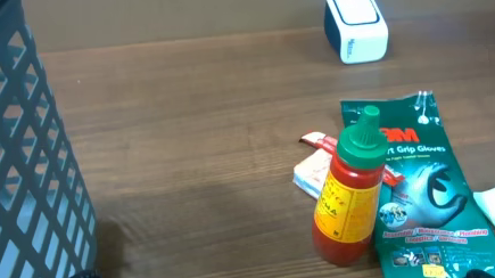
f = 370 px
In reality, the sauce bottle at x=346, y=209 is 5 centimetres wide.
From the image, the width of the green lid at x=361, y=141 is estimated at 4 centimetres.
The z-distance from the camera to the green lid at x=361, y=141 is 29 centimetres.
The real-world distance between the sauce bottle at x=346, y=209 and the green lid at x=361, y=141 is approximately 7 centimetres.
